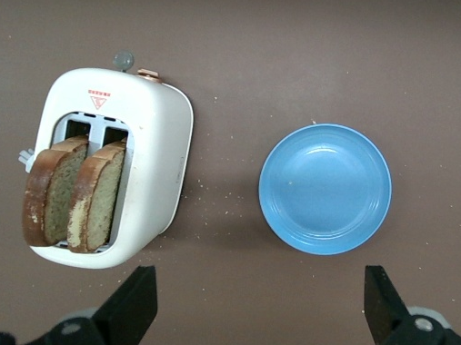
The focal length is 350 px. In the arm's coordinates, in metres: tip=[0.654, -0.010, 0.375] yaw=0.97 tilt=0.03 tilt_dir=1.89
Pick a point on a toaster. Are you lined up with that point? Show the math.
Toaster: pixel (108, 104)
Spot straight below the gripper: (273, 166)
Offset right in the image ≈ -0.173 m
Offset up in the image ≈ 0.089 m
Image right, in the arm's axes = (cos(yaw), sin(yaw)) = (cos(0.97), sin(0.97)) = (0.565, 0.825)
Image up, in the arm's axes = (-sin(yaw), cos(yaw)) = (-0.825, 0.565)
Move = offset right × image right + offset up × image up = -0.173 × (0.565, 0.825) + 0.089 × (-0.825, 0.565) = (-0.171, -0.092) m
Goal = tip + move = (0.654, -0.010) + (-0.171, -0.092) = (0.483, -0.102) m
Distance to move = √((-0.171)² + (-0.092)²) = 0.194 m
Lined up (within 0.02 m)? 0.194 ≥ 0.02, so no
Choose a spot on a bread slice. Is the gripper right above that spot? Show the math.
Bread slice: pixel (57, 163)
Spot straight below the gripper: (273, 166)
Offset right in the image ≈ -0.200 m
Offset up in the image ≈ 0.032 m
Image right, in the arm's axes = (cos(yaw), sin(yaw)) = (cos(0.97), sin(0.97)) = (0.565, 0.825)
Image up, in the arm's axes = (-sin(yaw), cos(yaw)) = (-0.825, 0.565)
Move = offset right × image right + offset up × image up = -0.200 × (0.565, 0.825) + 0.032 × (-0.825, 0.565) = (-0.139, -0.147) m
Goal = tip + move = (0.654, -0.010) + (-0.139, -0.147) = (0.515, -0.157) m
Distance to move = √((-0.139)² + (-0.147)²) = 0.202 m
Lined up (within 0.02 m)? 0.202 ≥ 0.02, so no
